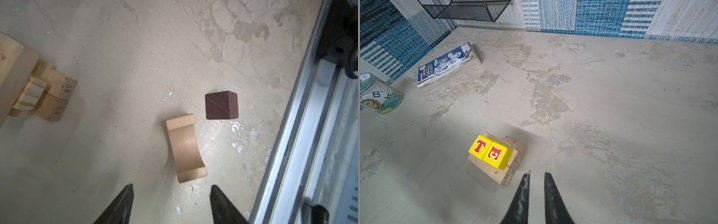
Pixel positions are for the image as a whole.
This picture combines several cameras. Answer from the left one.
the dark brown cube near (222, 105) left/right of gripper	right
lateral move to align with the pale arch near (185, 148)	right 1.6 cm
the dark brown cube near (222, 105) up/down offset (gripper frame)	up 2.6 cm
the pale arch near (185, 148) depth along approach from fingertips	4.6 cm
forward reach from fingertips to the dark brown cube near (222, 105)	6.6 cm
